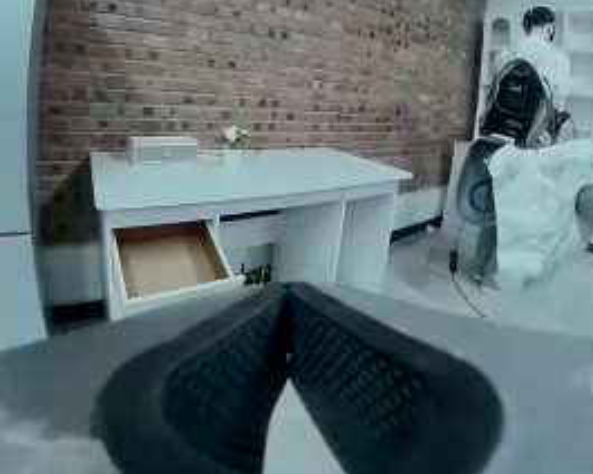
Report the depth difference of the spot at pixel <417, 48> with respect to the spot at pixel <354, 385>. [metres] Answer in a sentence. Subtracting the depth of the spot at pixel <354, 385> from that of the spot at pixel <417, 48> gives 1.875m.
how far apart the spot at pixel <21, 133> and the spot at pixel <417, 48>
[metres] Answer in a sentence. Taking depth into account, the spot at pixel <21, 133> and the spot at pixel <417, 48> are 2.270m apart.
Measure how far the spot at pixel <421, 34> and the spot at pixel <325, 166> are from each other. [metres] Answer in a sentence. Going straight from the spot at pixel <421, 34> to the spot at pixel <325, 166> covers 1.395m.
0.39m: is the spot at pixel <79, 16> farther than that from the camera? Yes.
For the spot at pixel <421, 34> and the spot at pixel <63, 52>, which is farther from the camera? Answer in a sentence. In this photo, of the spot at pixel <421, 34> and the spot at pixel <63, 52>, the more distant one is the spot at pixel <421, 34>.
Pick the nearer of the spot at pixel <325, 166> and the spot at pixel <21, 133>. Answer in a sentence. Of the two, the spot at pixel <325, 166> and the spot at pixel <21, 133>, the one nearest the camera is the spot at pixel <21, 133>.
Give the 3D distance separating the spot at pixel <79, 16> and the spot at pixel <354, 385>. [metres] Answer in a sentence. The spot at pixel <79, 16> and the spot at pixel <354, 385> sit about 1.376m from each other.
